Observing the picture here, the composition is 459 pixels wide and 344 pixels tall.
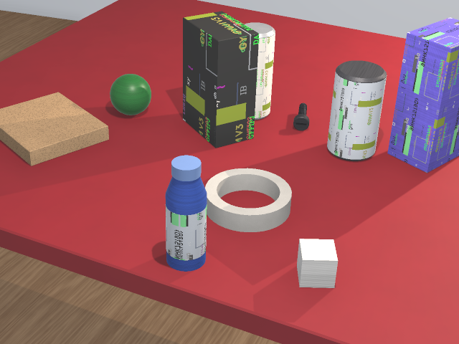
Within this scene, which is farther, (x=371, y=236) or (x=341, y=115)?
(x=341, y=115)

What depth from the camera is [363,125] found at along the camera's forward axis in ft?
3.237

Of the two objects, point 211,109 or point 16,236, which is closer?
point 16,236

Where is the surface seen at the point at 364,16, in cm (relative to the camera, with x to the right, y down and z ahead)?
(63.7, -73.5, 355.4)

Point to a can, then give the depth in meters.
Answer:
[356,110], 0.975 meters

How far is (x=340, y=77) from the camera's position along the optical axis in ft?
3.180

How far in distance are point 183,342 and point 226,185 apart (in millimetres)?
1144

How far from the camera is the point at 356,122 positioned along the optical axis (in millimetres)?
984

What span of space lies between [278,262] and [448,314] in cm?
18.5

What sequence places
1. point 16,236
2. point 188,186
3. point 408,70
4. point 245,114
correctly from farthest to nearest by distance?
1. point 245,114
2. point 408,70
3. point 16,236
4. point 188,186

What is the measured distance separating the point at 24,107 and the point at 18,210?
230 mm

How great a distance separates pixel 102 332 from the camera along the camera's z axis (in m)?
2.007

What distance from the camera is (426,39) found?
930mm

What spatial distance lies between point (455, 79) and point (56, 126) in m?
0.530

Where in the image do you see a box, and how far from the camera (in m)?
(49, 128), 1.023 m

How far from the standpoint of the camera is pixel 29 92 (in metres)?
1.168

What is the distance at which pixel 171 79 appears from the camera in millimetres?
1226

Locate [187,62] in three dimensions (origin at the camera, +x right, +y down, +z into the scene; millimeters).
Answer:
(-58, -152, 1047)

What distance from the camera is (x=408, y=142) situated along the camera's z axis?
3.294 ft
